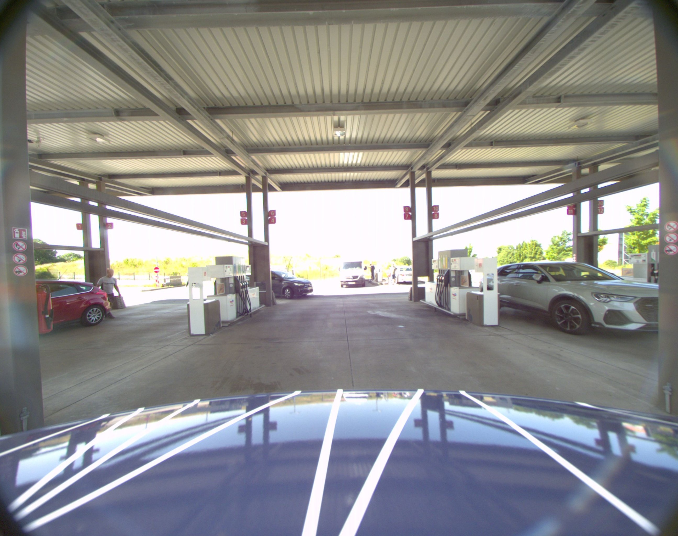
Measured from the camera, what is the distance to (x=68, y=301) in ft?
22.2

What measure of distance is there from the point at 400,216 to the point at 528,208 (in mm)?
6089

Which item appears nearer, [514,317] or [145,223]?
[145,223]

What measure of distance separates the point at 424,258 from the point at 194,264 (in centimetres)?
5120

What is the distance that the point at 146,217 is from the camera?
3.84m

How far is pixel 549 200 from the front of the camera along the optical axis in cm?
344

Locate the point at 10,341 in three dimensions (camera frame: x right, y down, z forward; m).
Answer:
(-3.00, 0.64, 2.17)

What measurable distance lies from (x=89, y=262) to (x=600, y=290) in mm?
78433

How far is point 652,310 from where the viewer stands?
13.7ft

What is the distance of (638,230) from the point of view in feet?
26.4

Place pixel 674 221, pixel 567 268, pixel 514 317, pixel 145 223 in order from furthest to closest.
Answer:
1. pixel 514 317
2. pixel 567 268
3. pixel 145 223
4. pixel 674 221

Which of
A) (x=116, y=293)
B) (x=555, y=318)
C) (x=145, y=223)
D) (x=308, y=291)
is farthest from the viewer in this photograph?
(x=308, y=291)

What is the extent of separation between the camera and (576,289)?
4.90 meters

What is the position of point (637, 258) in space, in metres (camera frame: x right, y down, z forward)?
(10.23, -0.41, 8.20)

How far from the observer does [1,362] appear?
2.11 m

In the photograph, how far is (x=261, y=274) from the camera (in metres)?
10.3

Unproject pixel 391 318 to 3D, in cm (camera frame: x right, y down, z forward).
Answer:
(166, 153, 769)

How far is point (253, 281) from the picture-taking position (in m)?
10.1

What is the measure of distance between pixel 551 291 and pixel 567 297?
0.44 metres

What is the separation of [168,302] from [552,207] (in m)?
16.3

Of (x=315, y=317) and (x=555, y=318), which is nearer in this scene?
(x=555, y=318)

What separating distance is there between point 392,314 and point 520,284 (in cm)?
375

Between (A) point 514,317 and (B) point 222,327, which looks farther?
(A) point 514,317
